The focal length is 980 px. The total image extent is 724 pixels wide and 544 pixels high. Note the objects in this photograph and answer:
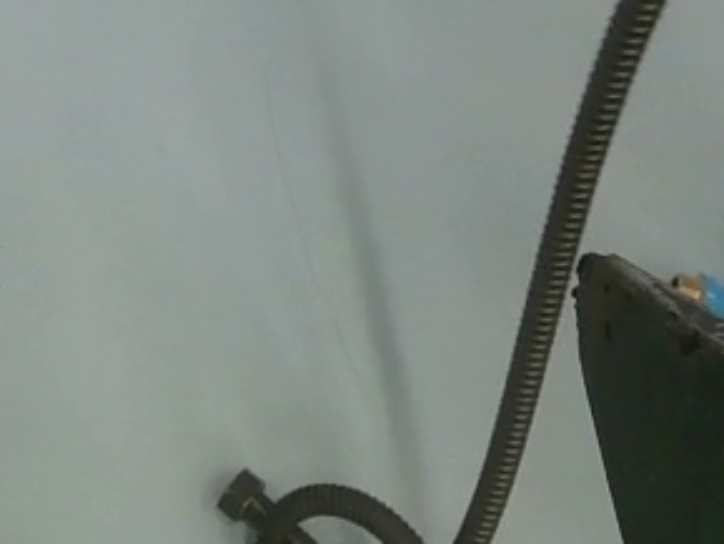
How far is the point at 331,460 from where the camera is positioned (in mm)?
510

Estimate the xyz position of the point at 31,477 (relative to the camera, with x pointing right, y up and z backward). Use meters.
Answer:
(-0.159, -0.098, -0.471)

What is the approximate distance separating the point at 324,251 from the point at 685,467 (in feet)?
1.54

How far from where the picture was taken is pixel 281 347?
1.769ft

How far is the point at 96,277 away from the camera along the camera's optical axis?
53.9 cm

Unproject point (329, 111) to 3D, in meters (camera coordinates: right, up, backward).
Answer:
(-0.022, 0.107, -0.643)

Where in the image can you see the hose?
(579, 186)

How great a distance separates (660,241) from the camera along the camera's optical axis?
63.6 cm

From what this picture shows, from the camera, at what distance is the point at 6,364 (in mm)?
499

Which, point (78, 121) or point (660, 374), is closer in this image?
point (660, 374)

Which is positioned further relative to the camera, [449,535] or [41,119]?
[41,119]

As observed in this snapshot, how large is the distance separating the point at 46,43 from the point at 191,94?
10.4 cm

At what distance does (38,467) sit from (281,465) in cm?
11.9

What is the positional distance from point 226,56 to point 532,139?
0.21 m

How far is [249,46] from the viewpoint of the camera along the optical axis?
661 mm

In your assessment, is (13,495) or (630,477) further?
(13,495)

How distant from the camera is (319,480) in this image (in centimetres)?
50.3

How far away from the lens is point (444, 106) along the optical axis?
26.25 inches
